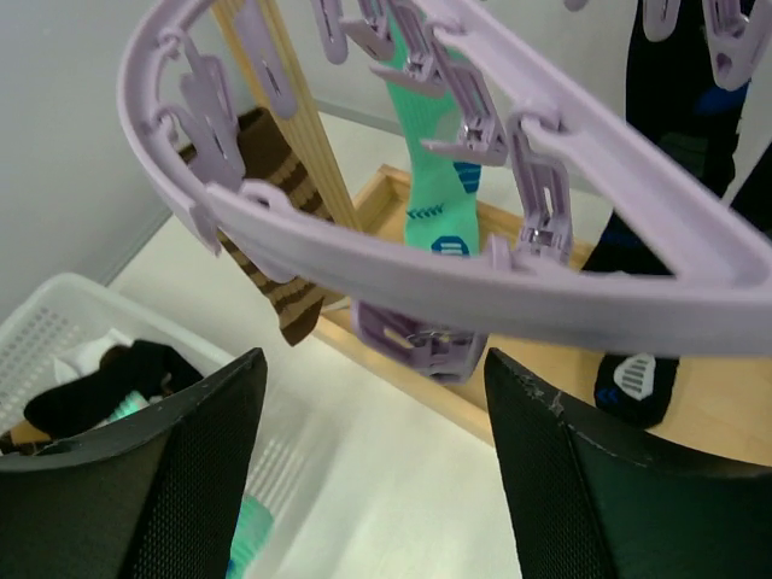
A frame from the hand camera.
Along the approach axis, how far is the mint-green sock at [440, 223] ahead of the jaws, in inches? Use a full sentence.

In the gripper's forward direction, the gap from the tips to the mint-green sock at [440, 223] measures 12.3 inches.

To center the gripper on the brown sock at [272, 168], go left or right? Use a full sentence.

Measured against the claw, the brown sock at [272, 168] lies left.

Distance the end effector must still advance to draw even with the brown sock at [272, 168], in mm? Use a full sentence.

In the pointing direction, the distance still to close between the jaws and the brown sock at [272, 168] is 155 millimetres.

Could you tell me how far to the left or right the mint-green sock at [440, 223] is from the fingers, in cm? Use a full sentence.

The side-to-side move that centers the gripper on the mint-green sock at [440, 223] is 6.5 centimetres right.

